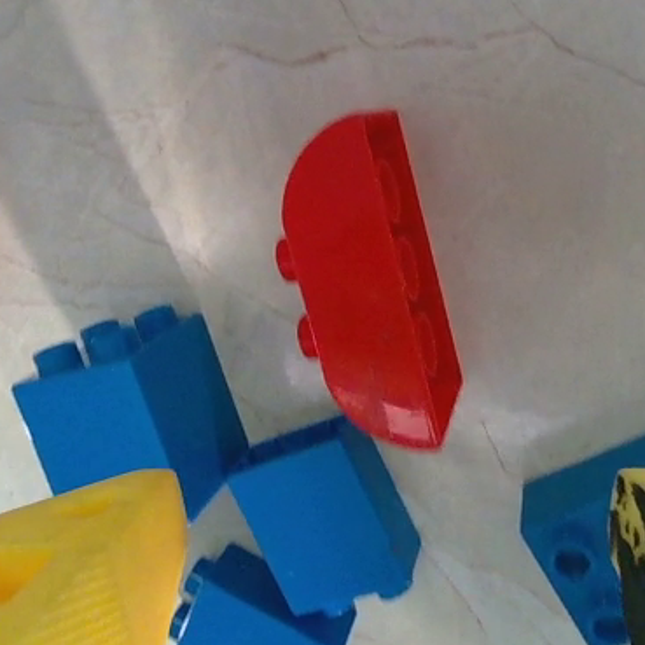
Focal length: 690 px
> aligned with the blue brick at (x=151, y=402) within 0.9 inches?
no
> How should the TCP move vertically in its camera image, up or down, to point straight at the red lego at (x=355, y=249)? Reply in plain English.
As shown by the wrist cam, the gripper reaches the red lego at (x=355, y=249) in aim by moving up.
